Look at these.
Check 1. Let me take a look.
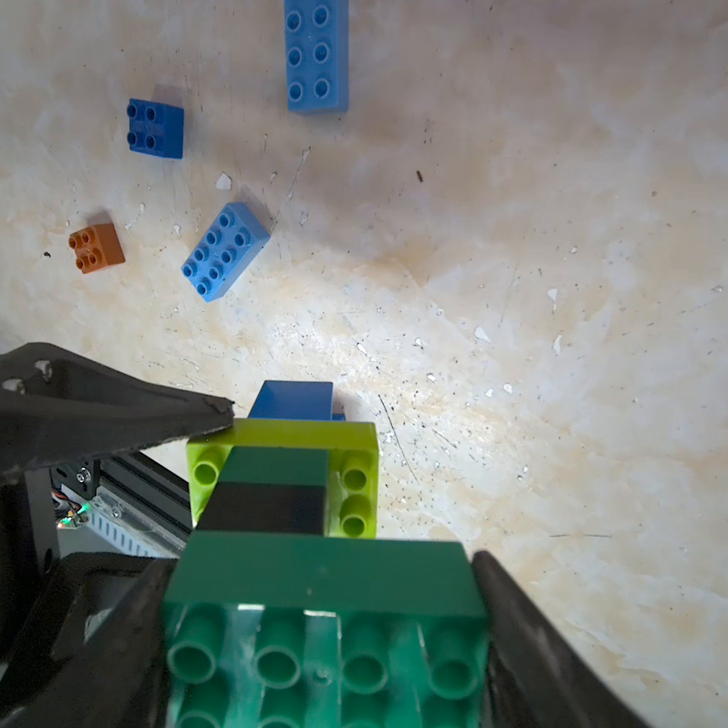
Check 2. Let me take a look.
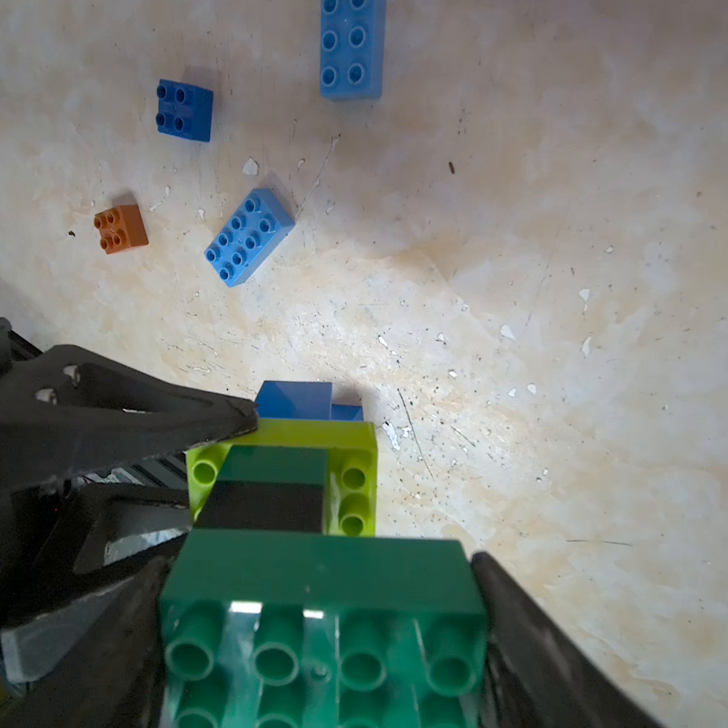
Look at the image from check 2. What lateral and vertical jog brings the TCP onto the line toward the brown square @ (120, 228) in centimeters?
16.3 to the left / 1.4 up
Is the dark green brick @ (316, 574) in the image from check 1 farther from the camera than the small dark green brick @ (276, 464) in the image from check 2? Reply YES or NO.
NO
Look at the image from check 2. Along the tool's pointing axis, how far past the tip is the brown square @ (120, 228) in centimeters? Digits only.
27.8
